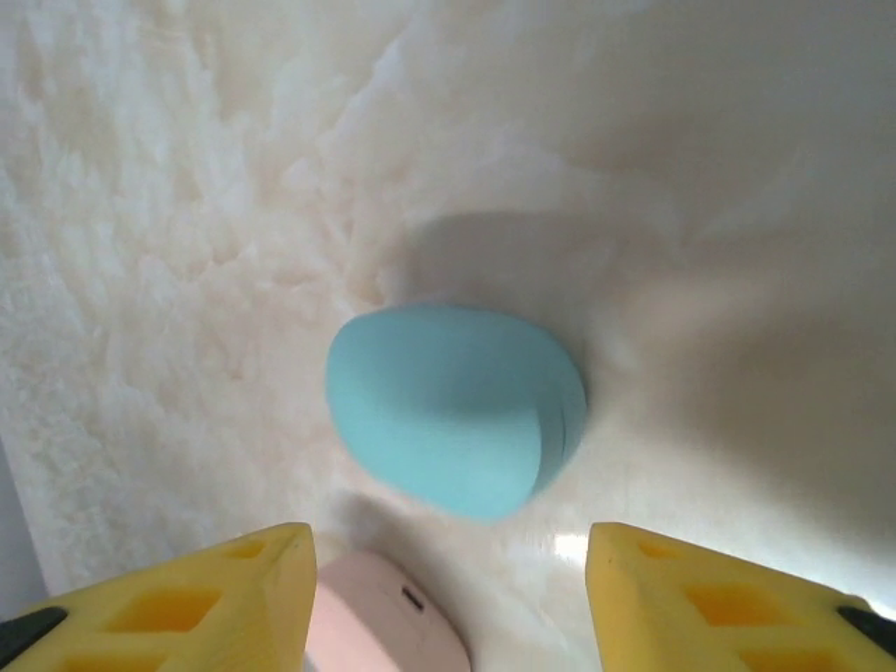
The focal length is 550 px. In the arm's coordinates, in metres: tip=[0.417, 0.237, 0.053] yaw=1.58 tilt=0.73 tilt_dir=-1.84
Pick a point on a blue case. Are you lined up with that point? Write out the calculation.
Blue case: at (455, 406)
Going straight down, the gripper lands at: (506, 508)
Offset right in the picture ≈ -0.013 m
Offset up in the picture ≈ 0.017 m
Picture right, in the arm's axes = (cos(yaw), sin(yaw)) = (cos(1.58), sin(1.58)) = (-0.009, 1.000)
Picture up, in the arm's axes = (-sin(yaw), cos(yaw)) = (-1.000, -0.009)
Move = offset right · picture right + offset up · picture up = -0.013 · (-0.009, 1.000) + 0.017 · (-1.000, -0.009) = (-0.017, -0.013) m
Goal = tip + move = (0.417, 0.237) + (-0.017, -0.013) = (0.400, 0.224) m
Distance to move = √((-0.017)² + (-0.013)²) = 0.021 m
Lined up (within 0.02 m)? 0.021 ≥ 0.02, so no
